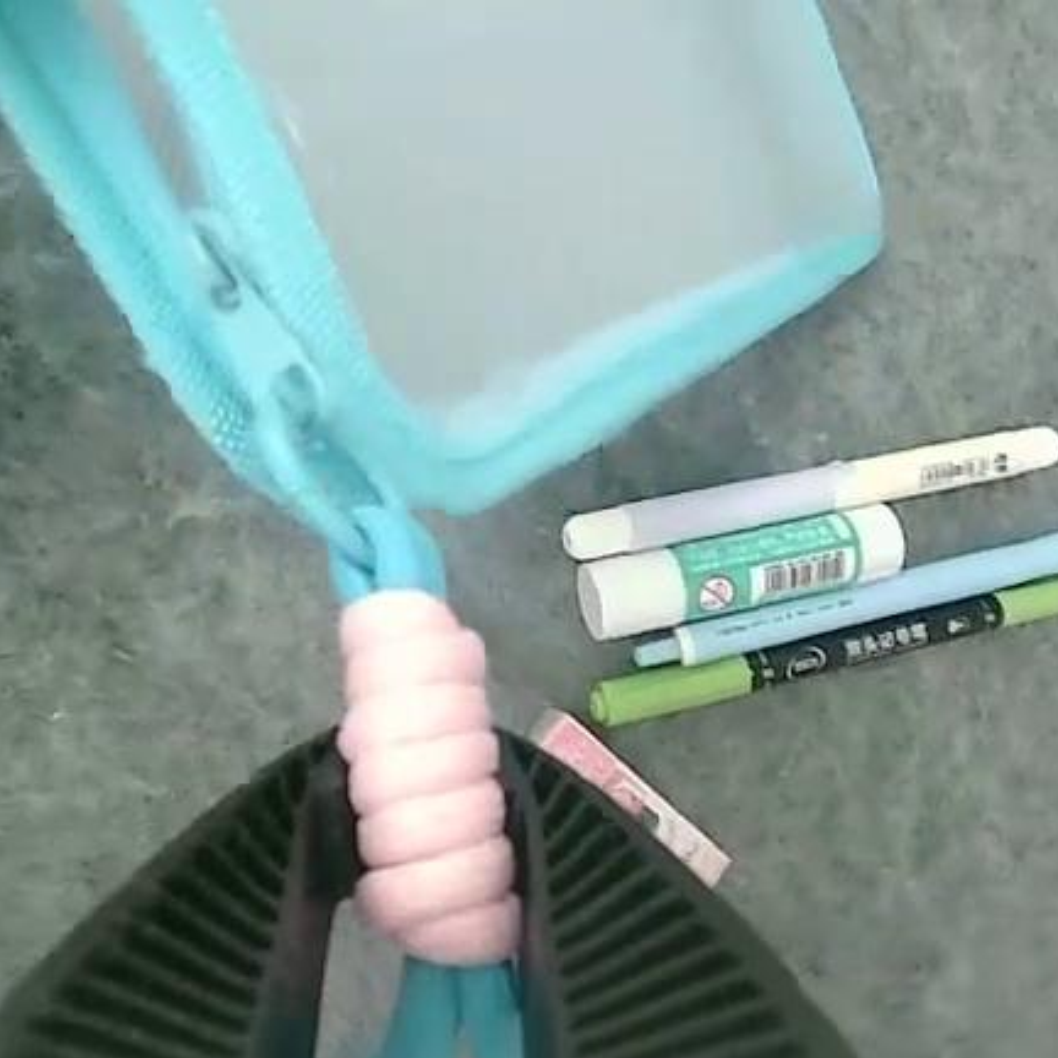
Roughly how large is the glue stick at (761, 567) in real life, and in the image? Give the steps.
True span ≈ 8.5 cm
Edge pixels: (580, 605), (901, 539)
Span in the image = √((901 - 580)² + (605 - 539)²) = 328 px
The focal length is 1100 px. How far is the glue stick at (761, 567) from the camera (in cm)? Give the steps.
Depth = focal length × true span / span in the image = 1100 × 8.5 / 328 = 28.5 cm
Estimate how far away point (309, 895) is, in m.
0.109
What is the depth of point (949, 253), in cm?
30.1
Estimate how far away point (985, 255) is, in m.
0.304
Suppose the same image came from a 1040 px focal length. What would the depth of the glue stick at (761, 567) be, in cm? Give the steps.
Depth = focal length × true span / span in the image = 1040 × 8.5 / 328 = 27.0 cm
